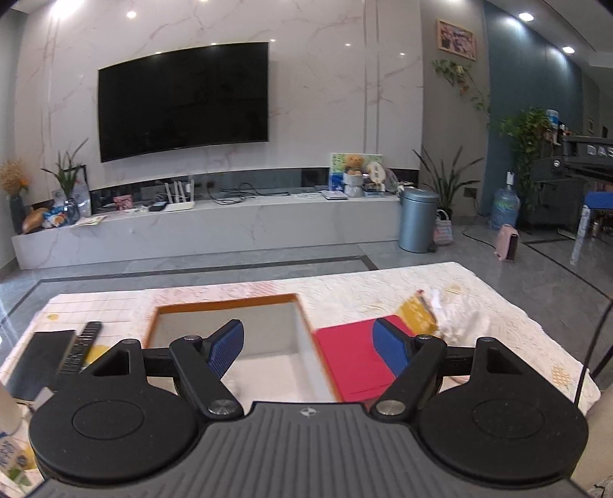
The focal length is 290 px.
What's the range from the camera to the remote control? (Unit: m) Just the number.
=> 0.4
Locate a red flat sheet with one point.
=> (x=353, y=360)
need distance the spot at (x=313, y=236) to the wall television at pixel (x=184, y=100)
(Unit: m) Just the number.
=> 1.2
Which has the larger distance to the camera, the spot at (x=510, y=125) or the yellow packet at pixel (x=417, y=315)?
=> spot at (x=510, y=125)
